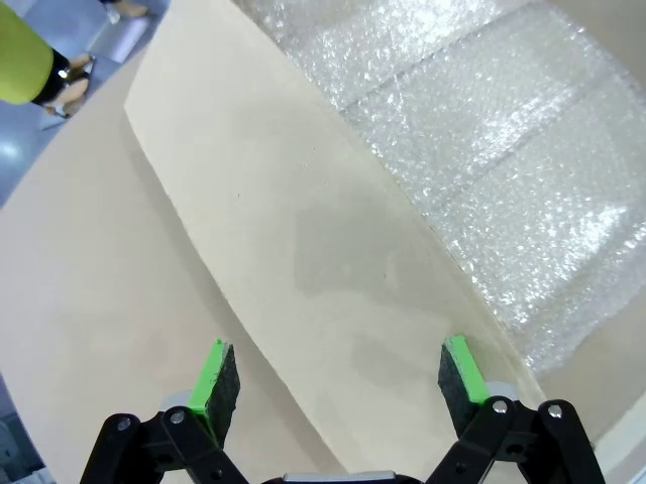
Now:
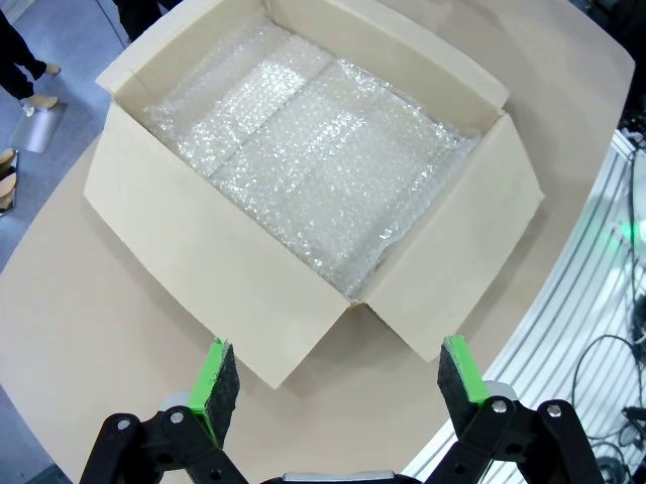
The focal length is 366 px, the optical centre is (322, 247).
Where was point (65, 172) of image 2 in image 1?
hidden
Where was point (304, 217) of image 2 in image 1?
[479, 225]
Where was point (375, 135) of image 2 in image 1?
[594, 125]
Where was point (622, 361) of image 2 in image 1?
out of view
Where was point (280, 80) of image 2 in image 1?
[464, 1]
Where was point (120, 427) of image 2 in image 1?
on the gripper
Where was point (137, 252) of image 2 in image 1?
[184, 217]
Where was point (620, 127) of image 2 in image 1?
out of view
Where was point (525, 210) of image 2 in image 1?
out of view
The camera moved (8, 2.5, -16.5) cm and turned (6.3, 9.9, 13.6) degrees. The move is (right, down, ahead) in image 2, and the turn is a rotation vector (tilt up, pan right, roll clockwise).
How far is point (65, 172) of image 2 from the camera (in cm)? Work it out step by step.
In image 1: hidden, so can't triangulate
Depth ≈ 145.1 cm
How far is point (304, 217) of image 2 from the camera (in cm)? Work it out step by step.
In image 1: (479, 225)
Lens distortion: too large to triangulate
Depth ≈ 40.3 cm
